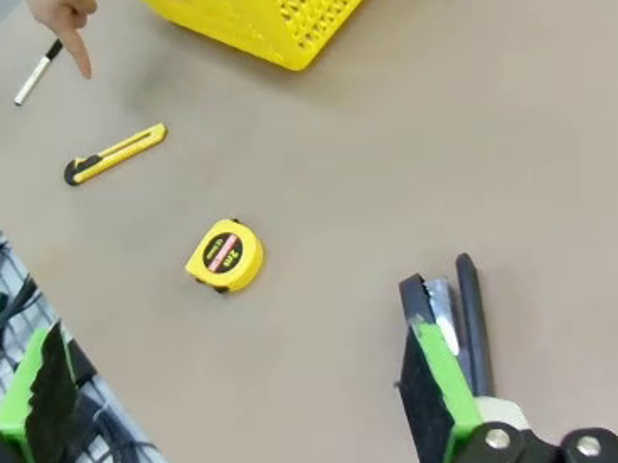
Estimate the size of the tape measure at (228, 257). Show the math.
Real span ≈ 5.7 cm
Endpoints: (210, 285), (248, 229)
Apparent span = √((248 - 210)² + (285 - 229)²) = 68 px
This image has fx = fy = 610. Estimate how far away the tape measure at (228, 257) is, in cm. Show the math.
Distance = focal length × real span / apparent span = 610 × 5.7 / 68 = 51.1 cm
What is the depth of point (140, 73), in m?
0.770
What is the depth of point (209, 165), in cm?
61.8
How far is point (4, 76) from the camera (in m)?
0.969
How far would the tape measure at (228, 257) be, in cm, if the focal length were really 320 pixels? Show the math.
Distance = focal length × real span / apparent span = 320 × 5.7 / 68 = 26.8 cm
